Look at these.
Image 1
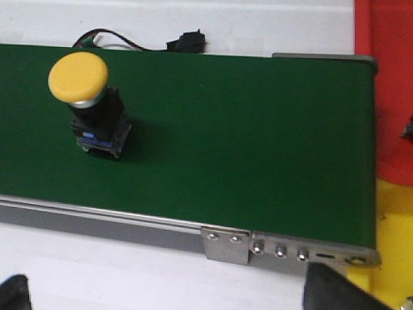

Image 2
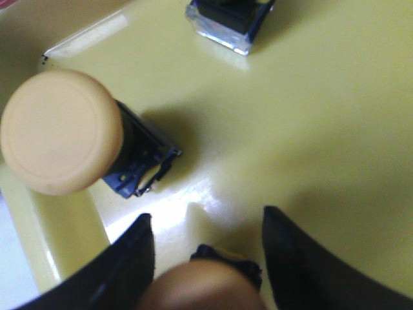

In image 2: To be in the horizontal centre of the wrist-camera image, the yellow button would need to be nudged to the right.
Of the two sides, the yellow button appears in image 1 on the left.
